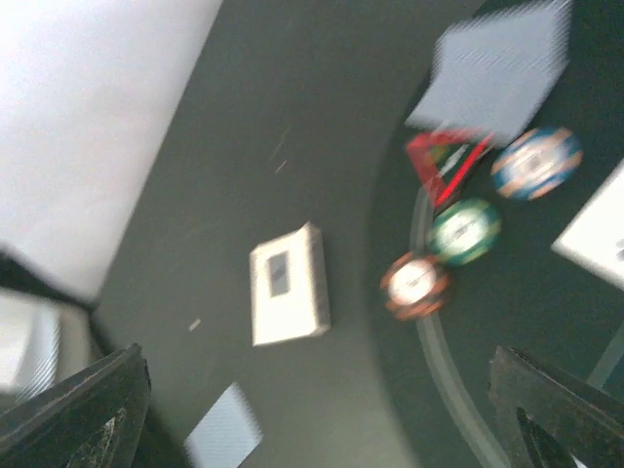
Please tell me the depth of the green chip seen at (465, 229) as seen from the camera. Use centimetres. No need to be exact.
Answer:
25cm
Guess how far the red-brown chip seen at (416, 283) is from the lens. Use centimetres. No need to be exact.
Answer:
26cm
Checking: how far is the white flat pack seen at (285, 285) from my camera right now (centimetres)? No need to be exact.
Answer:
33cm
The blue-orange chip seen at (536, 161) and the red triangular marker seen at (448, 161): how much farther off is the second one (centimetres)? No need to be exact.
Answer:
4cm
How far off is the spot at pixel (524, 275) from whoever took this picture (centimetres)? No need to be exact.
Answer:
24cm
